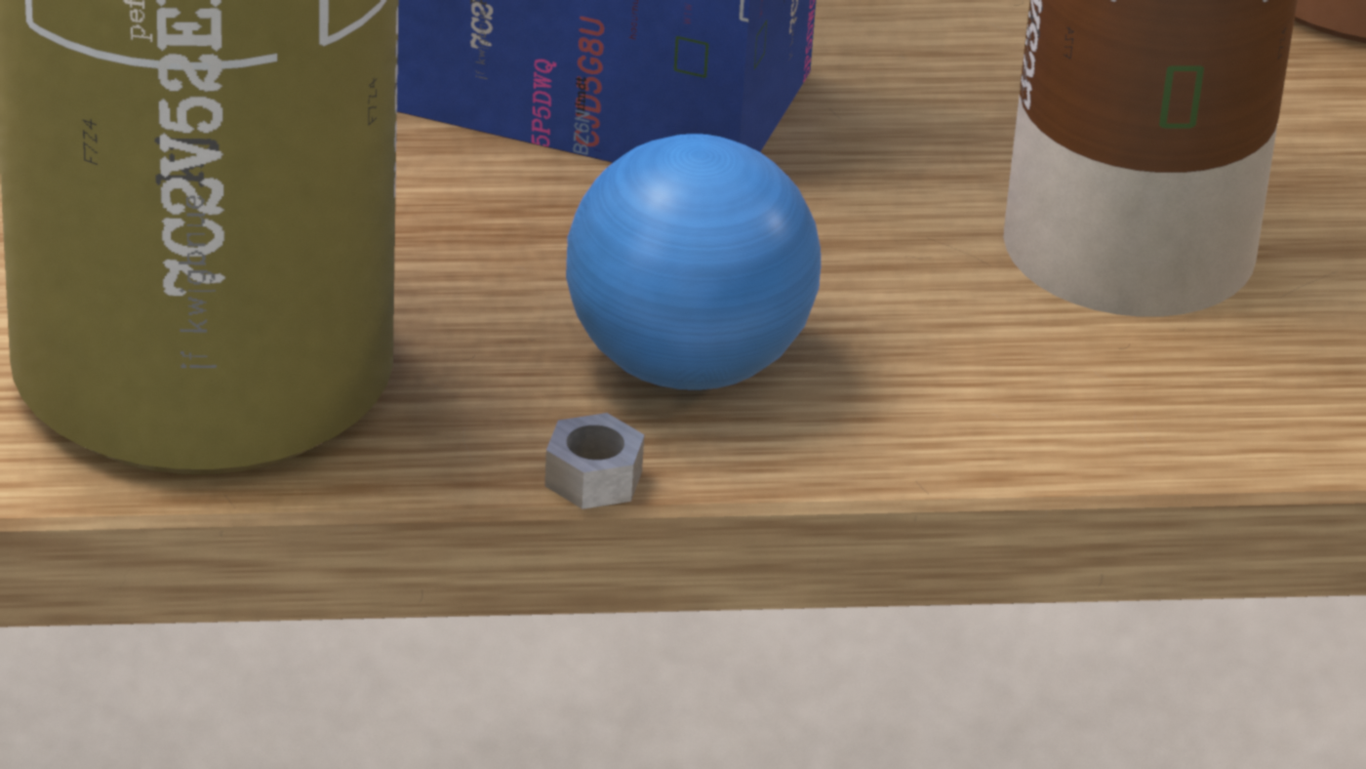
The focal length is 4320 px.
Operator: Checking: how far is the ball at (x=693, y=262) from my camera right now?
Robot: The picture puts the ball at (x=693, y=262) at a depth of 93.0 cm.
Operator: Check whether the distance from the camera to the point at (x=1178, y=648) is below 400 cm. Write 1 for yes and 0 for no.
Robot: 1
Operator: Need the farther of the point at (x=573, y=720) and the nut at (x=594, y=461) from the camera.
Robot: Given the point at (x=573, y=720) and the nut at (x=594, y=461), the farther one from the lens is the point at (x=573, y=720).
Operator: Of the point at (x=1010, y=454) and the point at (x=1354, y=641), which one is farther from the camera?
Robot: When the point at (x=1354, y=641) and the point at (x=1010, y=454) are compared by camera distance, the farther is the point at (x=1354, y=641).
